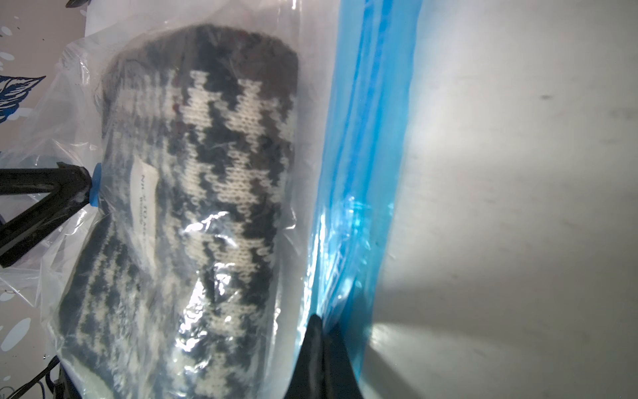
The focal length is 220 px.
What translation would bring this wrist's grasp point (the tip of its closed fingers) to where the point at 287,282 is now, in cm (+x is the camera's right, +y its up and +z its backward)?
(-1.4, 1.6, -0.3)

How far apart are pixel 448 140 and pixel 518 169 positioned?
18mm

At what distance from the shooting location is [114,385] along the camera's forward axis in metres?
0.144

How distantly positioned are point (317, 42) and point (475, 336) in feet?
0.347

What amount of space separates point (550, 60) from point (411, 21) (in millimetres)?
37

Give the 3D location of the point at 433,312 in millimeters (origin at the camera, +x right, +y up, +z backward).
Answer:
(37, -34, -72)

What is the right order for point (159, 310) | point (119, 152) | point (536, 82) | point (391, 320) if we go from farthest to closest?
point (119, 152)
point (159, 310)
point (391, 320)
point (536, 82)

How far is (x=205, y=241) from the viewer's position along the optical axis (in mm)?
84

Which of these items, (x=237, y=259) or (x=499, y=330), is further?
(x=237, y=259)

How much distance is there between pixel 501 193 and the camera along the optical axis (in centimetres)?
6.1

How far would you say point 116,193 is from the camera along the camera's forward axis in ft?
0.446

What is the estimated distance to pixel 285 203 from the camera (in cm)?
9.3

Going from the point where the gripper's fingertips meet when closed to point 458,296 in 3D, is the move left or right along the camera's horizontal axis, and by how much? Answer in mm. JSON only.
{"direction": "right", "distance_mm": 42}

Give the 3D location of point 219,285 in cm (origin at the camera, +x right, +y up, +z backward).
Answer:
(-3.7, -3.1, -8.5)

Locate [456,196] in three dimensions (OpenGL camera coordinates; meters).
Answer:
(0.041, 0.000, -0.067)

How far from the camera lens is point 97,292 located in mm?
156

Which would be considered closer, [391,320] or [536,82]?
[536,82]

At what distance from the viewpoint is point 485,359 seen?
64 millimetres

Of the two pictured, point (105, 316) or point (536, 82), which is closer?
point (536, 82)

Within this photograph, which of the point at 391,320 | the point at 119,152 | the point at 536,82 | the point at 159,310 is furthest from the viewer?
the point at 119,152

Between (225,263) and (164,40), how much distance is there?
9.2 centimetres

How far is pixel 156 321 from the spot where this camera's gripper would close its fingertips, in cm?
7.9

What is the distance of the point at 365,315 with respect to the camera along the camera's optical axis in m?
0.082

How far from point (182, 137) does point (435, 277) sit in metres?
0.097

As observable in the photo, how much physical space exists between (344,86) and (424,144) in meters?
0.033

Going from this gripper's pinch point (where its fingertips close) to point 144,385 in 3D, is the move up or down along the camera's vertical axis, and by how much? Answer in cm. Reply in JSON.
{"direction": "down", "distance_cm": 4.3}

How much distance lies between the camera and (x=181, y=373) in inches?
3.67
